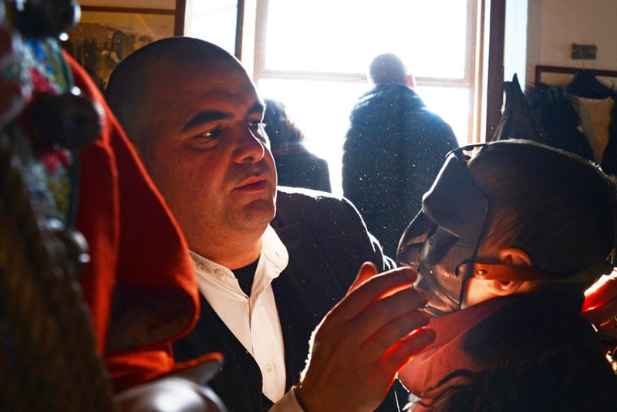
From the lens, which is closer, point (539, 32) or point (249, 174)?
point (249, 174)

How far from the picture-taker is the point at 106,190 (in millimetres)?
510

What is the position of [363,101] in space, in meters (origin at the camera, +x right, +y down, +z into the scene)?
(0.17, -0.33, 2.37)

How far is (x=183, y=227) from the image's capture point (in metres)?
1.37

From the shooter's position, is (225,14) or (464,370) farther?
(225,14)

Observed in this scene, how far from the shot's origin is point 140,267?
1.80ft

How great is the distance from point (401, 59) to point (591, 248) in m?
1.86

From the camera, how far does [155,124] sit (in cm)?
139

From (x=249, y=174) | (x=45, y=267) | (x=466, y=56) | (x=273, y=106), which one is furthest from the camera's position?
(x=466, y=56)

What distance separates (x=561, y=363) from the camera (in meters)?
0.96

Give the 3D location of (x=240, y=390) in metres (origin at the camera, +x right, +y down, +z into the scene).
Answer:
(-0.11, 0.30, 1.18)

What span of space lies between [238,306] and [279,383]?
156 millimetres

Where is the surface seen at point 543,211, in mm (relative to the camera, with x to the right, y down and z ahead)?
(325, 7, 1037)

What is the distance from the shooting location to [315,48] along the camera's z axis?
3.83 metres

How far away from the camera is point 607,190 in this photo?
3.64 ft

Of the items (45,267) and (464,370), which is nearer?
(45,267)

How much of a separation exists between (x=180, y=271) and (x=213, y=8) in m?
2.89

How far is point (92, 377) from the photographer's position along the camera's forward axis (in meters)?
0.41

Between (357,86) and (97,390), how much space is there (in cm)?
348

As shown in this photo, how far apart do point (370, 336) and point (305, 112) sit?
101 inches

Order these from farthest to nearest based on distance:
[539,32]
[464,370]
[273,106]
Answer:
[539,32], [273,106], [464,370]

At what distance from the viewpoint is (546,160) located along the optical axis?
3.52 ft

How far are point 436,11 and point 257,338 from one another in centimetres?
283
